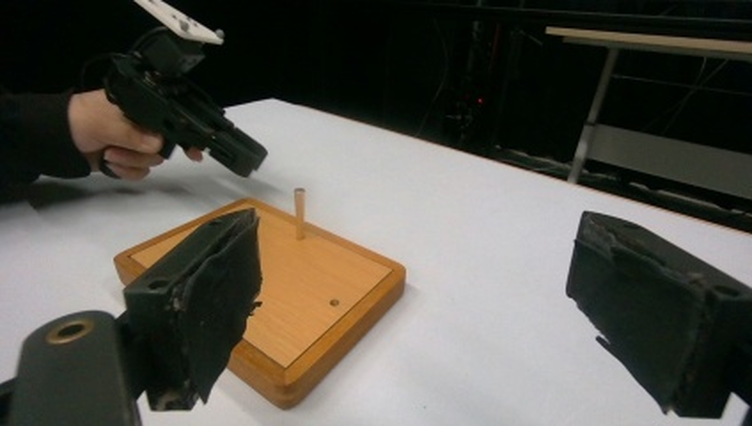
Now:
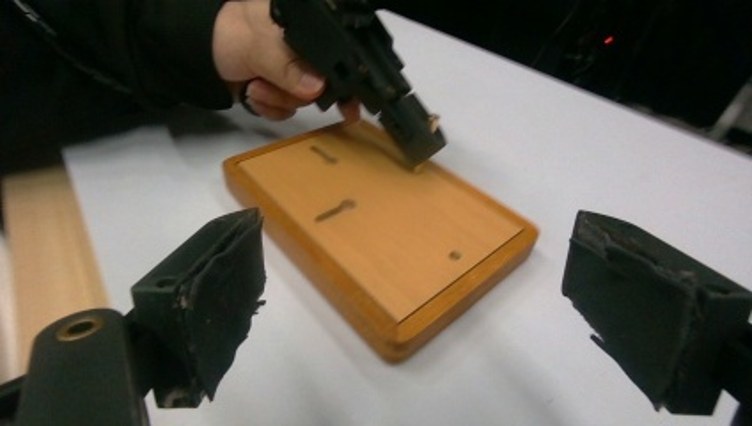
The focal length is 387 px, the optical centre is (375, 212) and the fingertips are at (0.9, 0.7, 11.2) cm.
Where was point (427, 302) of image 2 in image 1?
[311, 346]
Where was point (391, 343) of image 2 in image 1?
[280, 386]
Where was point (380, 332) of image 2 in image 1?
[270, 379]
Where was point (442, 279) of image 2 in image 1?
[323, 324]
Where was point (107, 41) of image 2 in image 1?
out of view
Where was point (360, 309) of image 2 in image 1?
[251, 364]
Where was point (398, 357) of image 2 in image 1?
[289, 400]
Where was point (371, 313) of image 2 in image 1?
[261, 365]
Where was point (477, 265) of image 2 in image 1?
[354, 307]
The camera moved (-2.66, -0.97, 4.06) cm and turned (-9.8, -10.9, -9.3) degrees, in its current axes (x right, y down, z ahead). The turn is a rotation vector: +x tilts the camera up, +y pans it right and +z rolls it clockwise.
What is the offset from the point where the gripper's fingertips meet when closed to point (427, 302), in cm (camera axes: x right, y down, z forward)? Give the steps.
Match in image 1: (311, 346)
Lens distortion: small
Corrected for the turn = (311, 346) rotated by (9.8, 10.9, 9.3) degrees = (372, 268)
Shift in x = 372 − 427 = -55 px
Pixels from centre = 372 − 375 = -3 px
Depth = (focal length × move right − pixels from centre × move ahead) ÷ shift = (387 × (-2.66) − (-3) × 4.06) ÷ (-55) = (-1029.42 − (-12.18)) ÷ (-55) = -1017.24 ÷ (-55) = 18.5 cm
Right of the camera = (x − centre x) × depth ÷ focal length = (427 − 375) × 18.5 ÷ 387 = 2.5 cm
Down from the camera = (y − centre y) × depth ÷ focal length = (302 − 212) × 18.5 ÷ 387 = 4.3 cm
Offset = (right, down, depth) − fingertips = (2.5, 4.3, 18.5) − (0.9, 0.7, 11.2) = (1.6, 3.6, 7.3) cm
Between the fingers? no
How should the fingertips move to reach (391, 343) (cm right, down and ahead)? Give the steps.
Match in image 1: (280, 386)
Lens distortion: small
Corrected for the turn = (280, 386) rotated by (9.8, 10.9, 9.3) degrees = (339, 297)
Shift in x = 339 − 391 = -52 px
Pixels from centre = 339 − 375 = -36 px
Depth = (focal length × move right − pixels from centre × move ahead) ÷ shift = (387 × (-2.66) − (-36) × 4.06) ÷ (-52) = (-1029.42 − (-146.16)) ÷ (-52) = -883.26 ÷ (-52) = 17.0 cm
Right of the camera = (x − centre x) × depth ÷ focal length = (391 − 375) × 17.0 ÷ 387 = 0.7 cm
Down from the camera = (y − centre y) × depth ÷ focal length = (343 − 212) × 17.0 ÷ 387 = 5.8 cm
Offset = (right, down, depth) − fingertips = (0.7, 5.8, 17.0) − (0.9, 0.7, 11.2) = (-0.2, 5.1, 5.8) cm
Between the fingers? no
